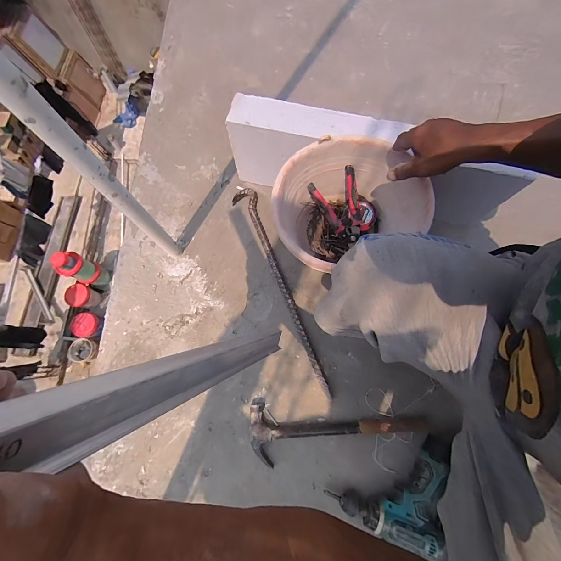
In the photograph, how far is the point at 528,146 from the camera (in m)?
0.335

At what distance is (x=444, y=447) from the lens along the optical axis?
539 mm

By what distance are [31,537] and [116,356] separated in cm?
59.5

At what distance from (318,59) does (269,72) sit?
0.518 ft

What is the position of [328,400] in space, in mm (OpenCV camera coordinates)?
(102, 253, 589)

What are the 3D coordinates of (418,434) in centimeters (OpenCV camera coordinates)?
(27.9, 31.2, 56.3)

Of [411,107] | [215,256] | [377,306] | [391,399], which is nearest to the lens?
[377,306]

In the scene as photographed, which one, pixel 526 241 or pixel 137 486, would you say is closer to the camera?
pixel 137 486

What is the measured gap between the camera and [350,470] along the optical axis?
55.6 centimetres

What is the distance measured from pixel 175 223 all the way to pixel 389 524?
2.530 feet

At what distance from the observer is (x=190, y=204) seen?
72.8 cm

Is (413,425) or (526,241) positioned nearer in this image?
(413,425)

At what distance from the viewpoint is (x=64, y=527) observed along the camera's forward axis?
106 millimetres

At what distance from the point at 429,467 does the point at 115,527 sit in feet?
1.907

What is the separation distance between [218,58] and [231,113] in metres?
0.499

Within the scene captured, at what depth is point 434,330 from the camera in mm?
290

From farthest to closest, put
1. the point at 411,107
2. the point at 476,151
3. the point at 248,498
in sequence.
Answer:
the point at 411,107, the point at 248,498, the point at 476,151

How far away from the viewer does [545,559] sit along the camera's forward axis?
24.7 centimetres

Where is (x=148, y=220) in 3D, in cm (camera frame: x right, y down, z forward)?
(-23.6, -10.8, 49.7)

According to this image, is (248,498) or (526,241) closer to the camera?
(248,498)

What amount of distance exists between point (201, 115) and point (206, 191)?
0.858ft

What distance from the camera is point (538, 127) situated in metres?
0.324

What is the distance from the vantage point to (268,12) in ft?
3.116
